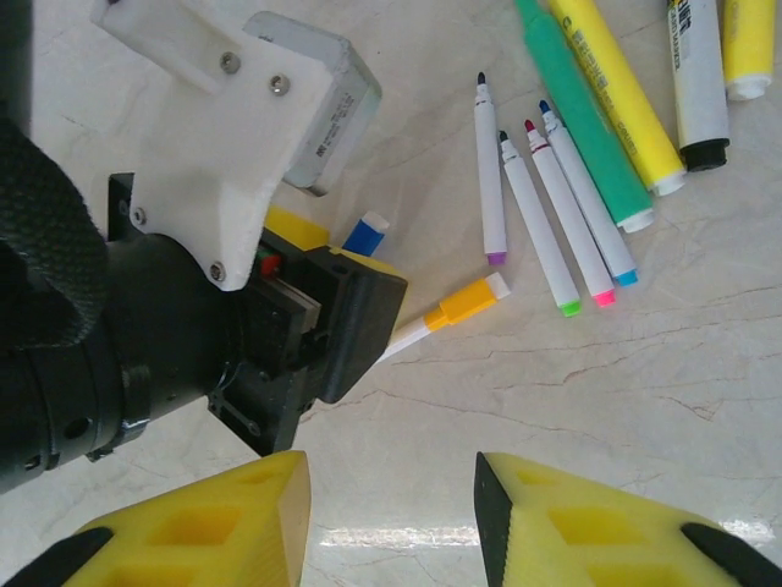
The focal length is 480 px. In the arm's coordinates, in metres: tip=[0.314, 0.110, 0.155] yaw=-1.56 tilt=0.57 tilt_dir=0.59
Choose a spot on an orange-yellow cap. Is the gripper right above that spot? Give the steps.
Orange-yellow cap: at (458, 302)
Where the gripper would land: (492, 370)
Offset right in the image ≈ -0.014 m
Offset up in the image ≈ 0.032 m
Image right, in the arm's axes = (cos(yaw), sin(yaw)) = (cos(-1.56), sin(-1.56)) = (0.011, -1.000)
Image up, in the arm's axes = (-sin(yaw), cos(yaw)) = (1.000, 0.011)
Move = offset right × image right + offset up × image up = -0.014 × (0.011, -1.000) + 0.032 × (1.000, 0.011) = (0.032, 0.014) m
Goal = tip + move = (0.314, 0.110) + (0.032, 0.014) = (0.346, 0.124) m
Distance to move = √(0.032² + 0.014²) = 0.035 m
Lined up (within 0.02 m)? 0.035 ≥ 0.02, so no
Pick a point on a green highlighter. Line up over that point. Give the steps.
Green highlighter: at (587, 129)
Where the gripper would land: (492, 370)
Offset right in the image ≈ 0.042 m
Offset up in the image ≈ 0.104 m
Image right, in the arm's axes = (cos(yaw), sin(yaw)) = (cos(-1.56), sin(-1.56)) = (0.011, -1.000)
Image up, in the arm's axes = (-sin(yaw), cos(yaw)) = (1.000, 0.011)
Move = offset right × image right + offset up × image up = 0.042 × (0.011, -1.000) + 0.104 × (1.000, 0.011) = (0.104, -0.041) m
Goal = tip + move = (0.314, 0.110) + (0.104, -0.041) = (0.418, 0.069) m
Distance to move = √(0.104² + (-0.041)²) = 0.112 m
Lined up before moving (within 0.02 m)? 0.112 ≥ 0.02, so no
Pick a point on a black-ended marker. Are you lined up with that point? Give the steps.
Black-ended marker: at (699, 86)
Where the gripper would land: (492, 370)
Offset right in the image ≈ 0.082 m
Offset up in the image ≈ 0.114 m
Image right, in the arm's axes = (cos(yaw), sin(yaw)) = (cos(-1.56), sin(-1.56)) = (0.011, -1.000)
Image up, in the arm's axes = (-sin(yaw), cos(yaw)) = (1.000, 0.011)
Move = offset right × image right + offset up × image up = 0.082 × (0.011, -1.000) + 0.114 × (1.000, 0.011) = (0.115, -0.081) m
Goal = tip + move = (0.314, 0.110) + (0.115, -0.081) = (0.429, 0.029) m
Distance to move = √(0.115² + (-0.081)²) = 0.141 m
Lined up (within 0.02 m)? 0.141 ≥ 0.02, so no
